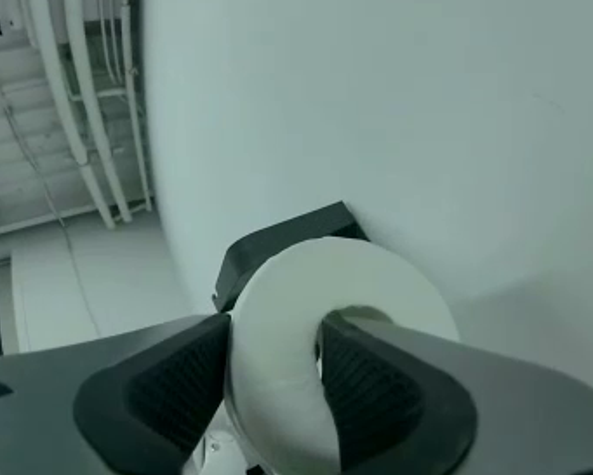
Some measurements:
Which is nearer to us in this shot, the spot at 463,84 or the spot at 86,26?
the spot at 463,84
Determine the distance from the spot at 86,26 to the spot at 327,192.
roughly 188.3 cm
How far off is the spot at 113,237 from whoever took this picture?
roughly 228.1 cm
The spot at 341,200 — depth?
roughly 20.1 cm
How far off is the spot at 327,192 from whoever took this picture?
roughly 21.7 cm
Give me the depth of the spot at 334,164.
roughly 19.7 cm
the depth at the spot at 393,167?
roughly 15.5 cm
